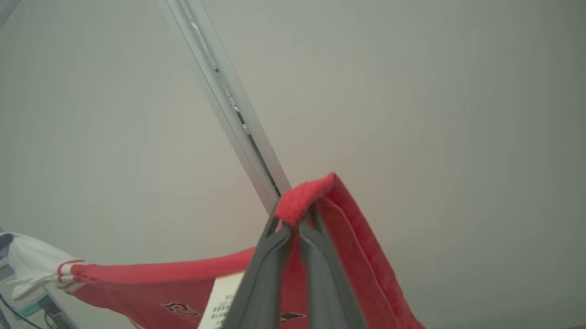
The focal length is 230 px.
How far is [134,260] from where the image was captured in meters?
0.618

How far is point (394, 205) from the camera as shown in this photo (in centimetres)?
40.7

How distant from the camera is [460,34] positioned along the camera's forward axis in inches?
12.35

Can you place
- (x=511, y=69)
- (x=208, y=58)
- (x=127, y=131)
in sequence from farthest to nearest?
(x=127, y=131) > (x=208, y=58) > (x=511, y=69)

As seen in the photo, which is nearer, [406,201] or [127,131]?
[406,201]

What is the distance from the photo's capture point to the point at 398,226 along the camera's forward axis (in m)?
0.414

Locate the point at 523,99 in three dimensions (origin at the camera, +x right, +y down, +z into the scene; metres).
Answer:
(0.330, -0.118, 0.309)

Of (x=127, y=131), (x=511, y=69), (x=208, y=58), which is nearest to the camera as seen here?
(x=511, y=69)

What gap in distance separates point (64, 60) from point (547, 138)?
91.0cm

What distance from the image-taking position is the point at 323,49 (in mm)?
373

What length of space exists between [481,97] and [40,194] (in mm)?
1051

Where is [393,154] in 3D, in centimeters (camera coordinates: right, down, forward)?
(17.2, -4.8, 38.7)

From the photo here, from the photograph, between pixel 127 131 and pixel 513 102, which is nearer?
pixel 513 102

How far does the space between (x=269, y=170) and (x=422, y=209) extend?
294mm

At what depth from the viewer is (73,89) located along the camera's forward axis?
49.2 cm

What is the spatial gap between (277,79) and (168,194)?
1.208 feet

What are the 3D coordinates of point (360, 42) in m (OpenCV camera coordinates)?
(0.106, -0.222, 0.355)

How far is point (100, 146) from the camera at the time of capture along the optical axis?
20.79 inches

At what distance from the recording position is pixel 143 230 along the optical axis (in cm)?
58.4

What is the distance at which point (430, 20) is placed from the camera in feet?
1.051

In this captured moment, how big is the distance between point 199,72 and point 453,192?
1.655 ft

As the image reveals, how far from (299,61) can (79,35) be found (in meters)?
0.474

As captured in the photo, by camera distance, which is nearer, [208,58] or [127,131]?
[208,58]
